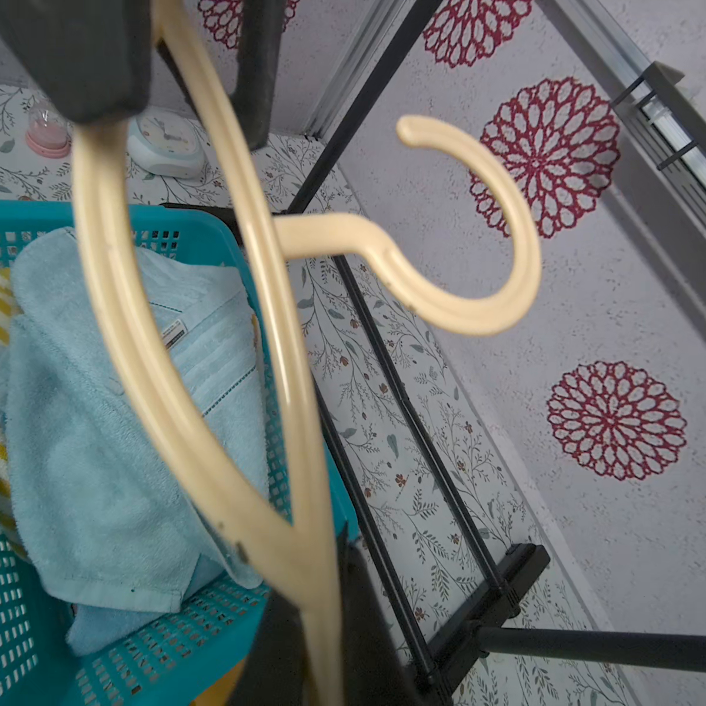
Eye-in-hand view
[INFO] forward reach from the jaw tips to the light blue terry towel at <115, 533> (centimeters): 14
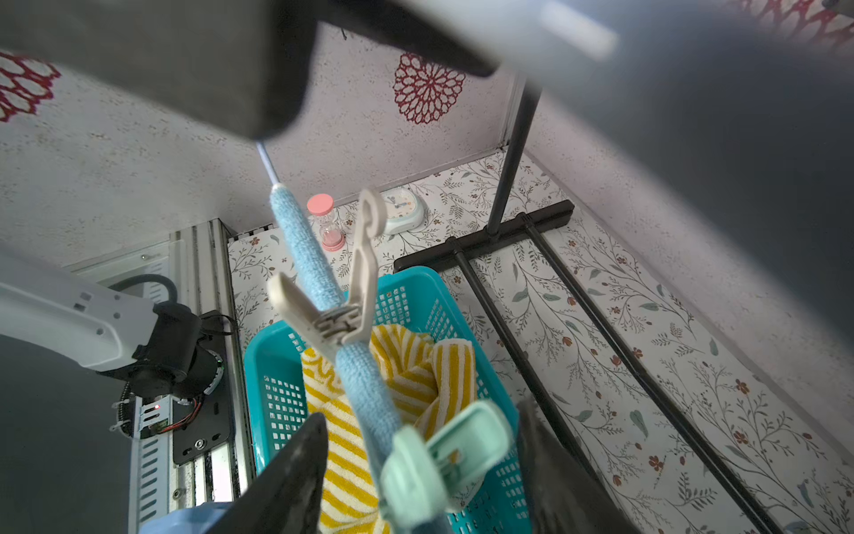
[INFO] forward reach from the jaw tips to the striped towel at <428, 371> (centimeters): 20
